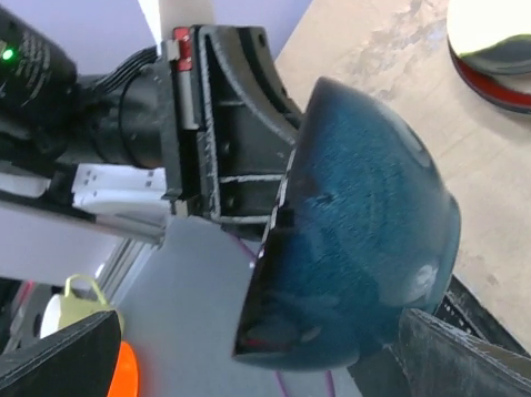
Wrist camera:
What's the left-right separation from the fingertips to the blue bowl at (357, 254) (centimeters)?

Should be 3 centimeters right.

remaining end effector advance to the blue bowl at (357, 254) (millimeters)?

Looks like 14 millimeters.

